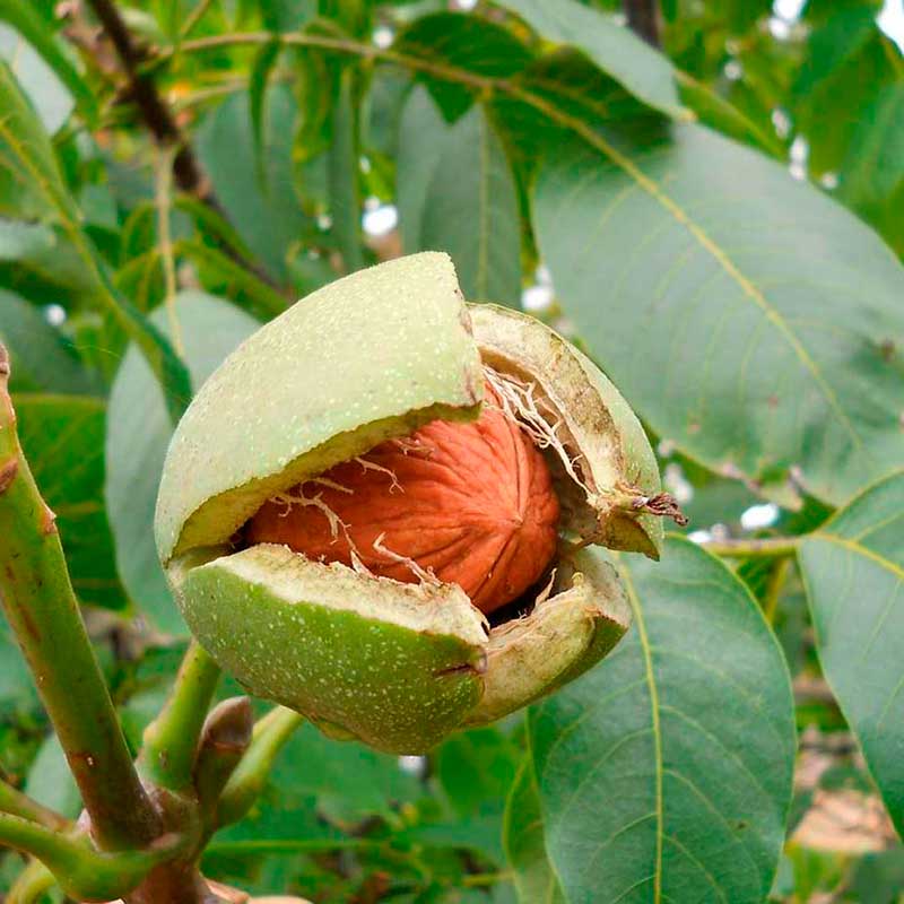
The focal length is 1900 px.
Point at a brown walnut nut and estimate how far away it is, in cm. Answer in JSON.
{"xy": [431, 509], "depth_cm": 20.8}
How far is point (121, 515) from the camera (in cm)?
29.4
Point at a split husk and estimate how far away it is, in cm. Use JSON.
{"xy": [349, 411], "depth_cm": 19.1}
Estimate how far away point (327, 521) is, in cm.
20.8
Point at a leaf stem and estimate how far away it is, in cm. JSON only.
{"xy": [167, 240], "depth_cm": 33.6}
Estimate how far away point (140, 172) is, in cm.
44.4
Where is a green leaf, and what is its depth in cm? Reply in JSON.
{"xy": [150, 444], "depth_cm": 30.0}
